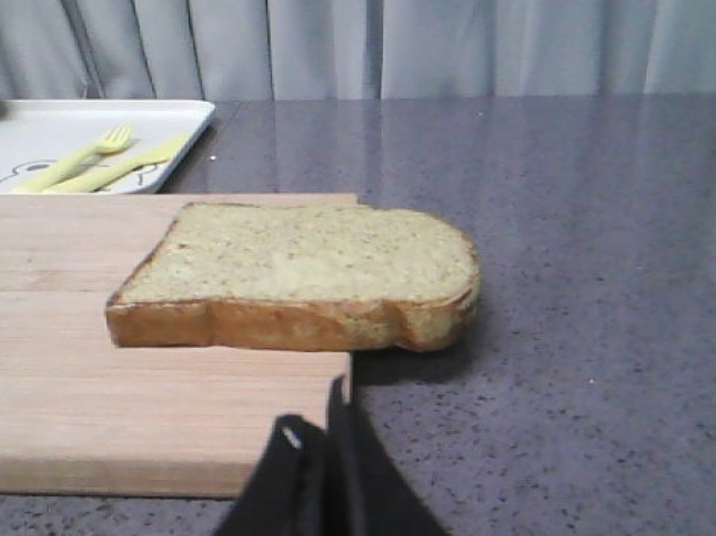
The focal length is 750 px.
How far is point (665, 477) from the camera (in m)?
0.237
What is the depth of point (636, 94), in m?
0.736
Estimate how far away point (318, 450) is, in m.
0.098
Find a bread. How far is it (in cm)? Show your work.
Location: (303, 277)
Edge pixels: (131, 275), (479, 280)
Span in the image = sqrt((479 - 131)^2 + (280 - 275)^2) = 348 px
Actual span ≈ 13.9 cm
Distance from the camera = focal length * actual span / span in the image = 750 * 13.9 / 348 = 30.0 cm
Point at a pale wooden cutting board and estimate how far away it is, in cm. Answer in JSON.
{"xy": [9, 342], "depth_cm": 29.3}
